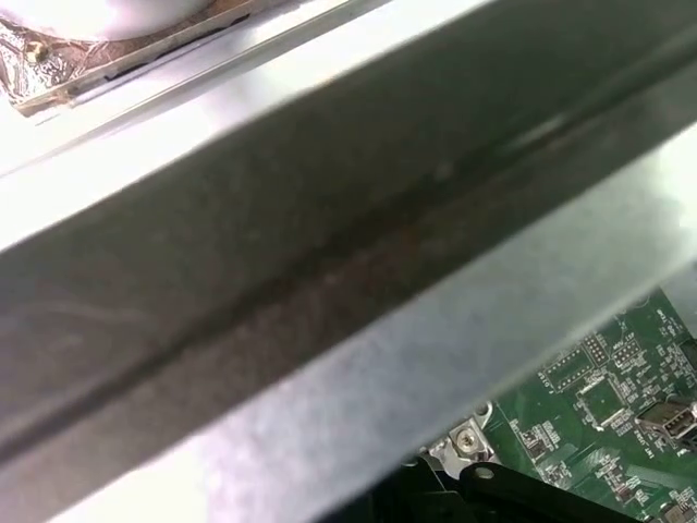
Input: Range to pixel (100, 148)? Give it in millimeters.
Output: 200
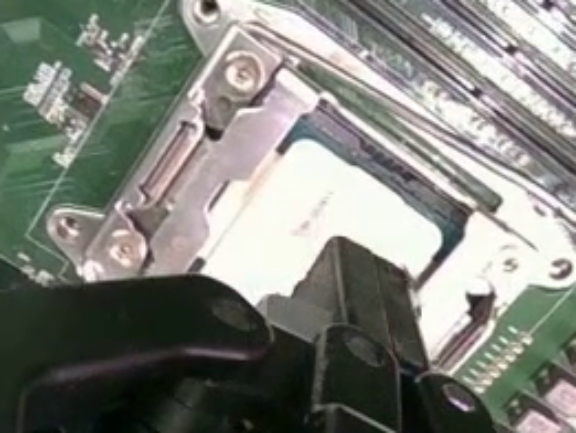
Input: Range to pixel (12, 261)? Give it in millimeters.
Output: 201
